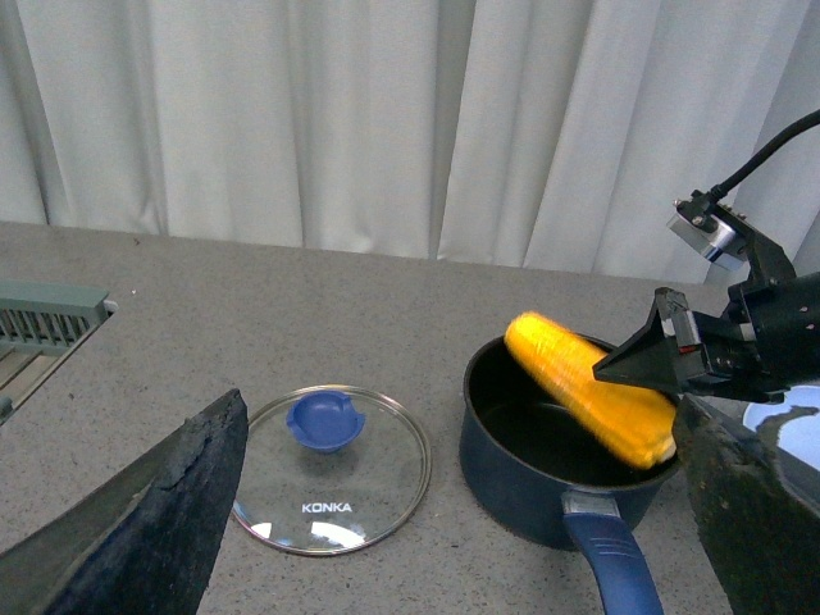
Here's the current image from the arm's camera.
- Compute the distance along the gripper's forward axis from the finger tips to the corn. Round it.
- Approximately 7 inches.
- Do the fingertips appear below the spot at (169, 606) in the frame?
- No.
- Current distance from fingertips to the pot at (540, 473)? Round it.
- The gap is 10 inches.
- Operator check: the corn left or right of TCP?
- From what I can see, right.
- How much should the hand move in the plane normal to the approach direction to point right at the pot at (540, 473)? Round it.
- Go 3 inches right and 7 inches down.
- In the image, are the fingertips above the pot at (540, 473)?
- Yes.
